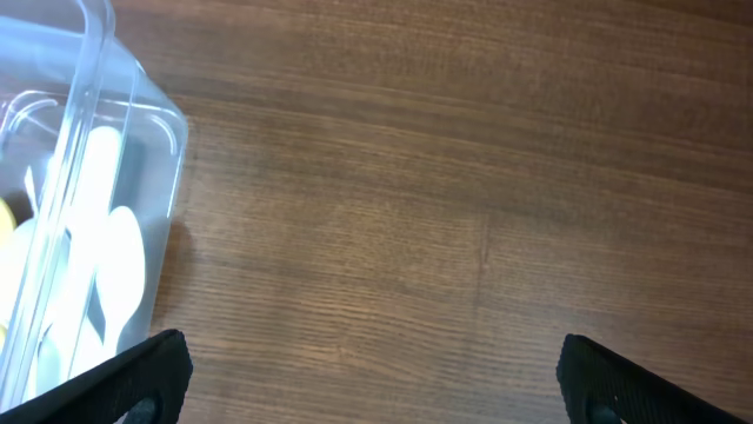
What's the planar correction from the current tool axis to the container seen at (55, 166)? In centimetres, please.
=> 10.8 centimetres left, then 3.1 centimetres up
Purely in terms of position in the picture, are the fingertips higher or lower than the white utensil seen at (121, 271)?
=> lower
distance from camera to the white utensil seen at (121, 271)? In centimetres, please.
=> 19.8 centimetres
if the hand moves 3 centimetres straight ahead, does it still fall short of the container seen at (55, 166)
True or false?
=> true
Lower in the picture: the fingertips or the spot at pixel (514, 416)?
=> the spot at pixel (514, 416)
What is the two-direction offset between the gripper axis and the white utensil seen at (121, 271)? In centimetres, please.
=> 13.2 centimetres left, then 4.0 centimetres down
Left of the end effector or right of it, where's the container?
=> left
